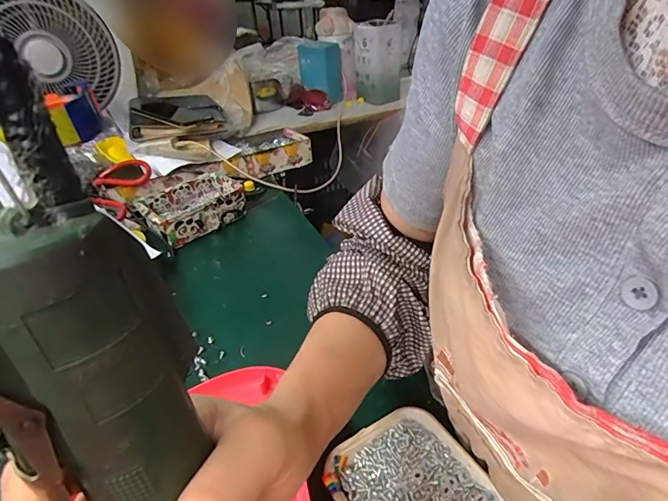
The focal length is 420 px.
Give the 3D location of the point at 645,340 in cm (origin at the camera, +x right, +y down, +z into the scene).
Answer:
(11.5, 3.3, 15.5)

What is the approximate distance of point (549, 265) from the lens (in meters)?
0.18

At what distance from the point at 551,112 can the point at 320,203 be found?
3.908 feet

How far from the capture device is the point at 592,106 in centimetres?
16.8

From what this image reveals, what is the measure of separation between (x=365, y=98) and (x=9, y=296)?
3.396 ft

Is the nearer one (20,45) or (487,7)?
(487,7)

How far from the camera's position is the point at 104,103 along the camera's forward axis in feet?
3.22

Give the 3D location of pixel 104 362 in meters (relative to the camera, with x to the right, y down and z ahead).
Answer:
(-0.062, 0.030, 0.113)

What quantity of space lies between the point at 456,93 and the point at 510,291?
0.361ft

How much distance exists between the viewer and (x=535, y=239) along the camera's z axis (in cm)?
18.7

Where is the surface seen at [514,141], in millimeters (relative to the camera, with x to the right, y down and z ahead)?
(82, -50, 191)

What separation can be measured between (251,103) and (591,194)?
37.28 inches

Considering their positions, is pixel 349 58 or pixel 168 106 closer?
pixel 168 106

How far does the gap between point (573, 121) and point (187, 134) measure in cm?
76.2

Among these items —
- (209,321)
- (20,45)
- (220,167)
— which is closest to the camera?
(209,321)

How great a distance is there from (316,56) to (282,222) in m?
0.50

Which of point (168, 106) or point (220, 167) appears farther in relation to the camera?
point (168, 106)

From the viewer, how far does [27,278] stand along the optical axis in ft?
0.32

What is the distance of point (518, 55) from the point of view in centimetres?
19.5

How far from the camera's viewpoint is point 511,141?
0.630 feet

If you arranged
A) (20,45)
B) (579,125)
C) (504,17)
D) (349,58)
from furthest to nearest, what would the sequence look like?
(349,58) > (20,45) > (504,17) > (579,125)

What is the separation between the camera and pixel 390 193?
12.61 inches

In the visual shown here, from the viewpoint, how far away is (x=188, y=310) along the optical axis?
0.52m
